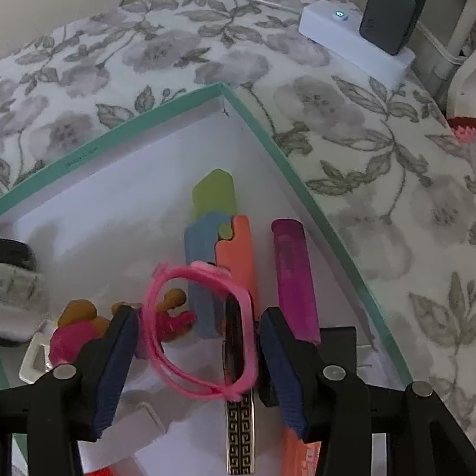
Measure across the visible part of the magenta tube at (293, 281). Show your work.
Physical size ≈ 2.0 cm
Opposite edges: (276, 284), (313, 279)
Apparent size = sqrt((313 - 276)^2 + (284 - 279)^2) = 37 px
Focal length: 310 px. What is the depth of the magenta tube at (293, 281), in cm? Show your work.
Depth = focal length * physical size / apparent size = 310 * 2.0 / 37 = 16.8 cm
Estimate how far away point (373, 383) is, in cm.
15.4
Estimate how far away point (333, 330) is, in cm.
14.5
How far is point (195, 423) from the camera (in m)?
0.161
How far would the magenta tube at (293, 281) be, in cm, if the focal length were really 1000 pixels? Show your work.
Depth = focal length * physical size / apparent size = 1000 * 2.0 / 37 = 54.1 cm
